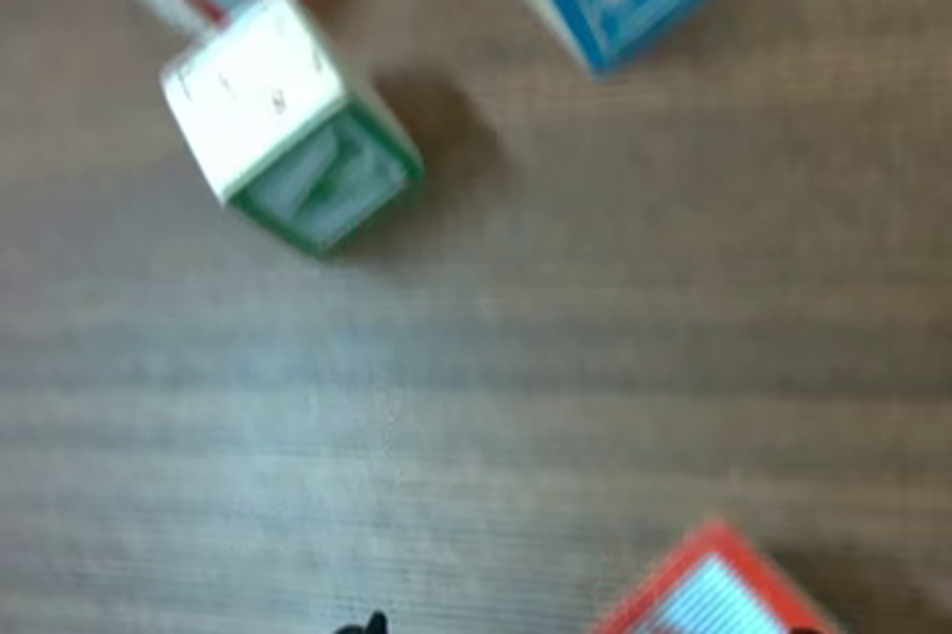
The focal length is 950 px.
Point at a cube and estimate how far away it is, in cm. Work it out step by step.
Pixel: (293, 135)
Edge pixels: (211, 36), (359, 224)
Size in the image = sqrt((359 - 211)^2 + (224 - 36)^2) = 239 px
Physical size: about 4.2 cm
Distance from the camera = focal length * physical size / size in the image = 950 * 4.2 / 239 = 16.7 cm
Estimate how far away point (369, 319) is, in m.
0.179
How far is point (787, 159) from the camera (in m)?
0.162
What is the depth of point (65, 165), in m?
0.220
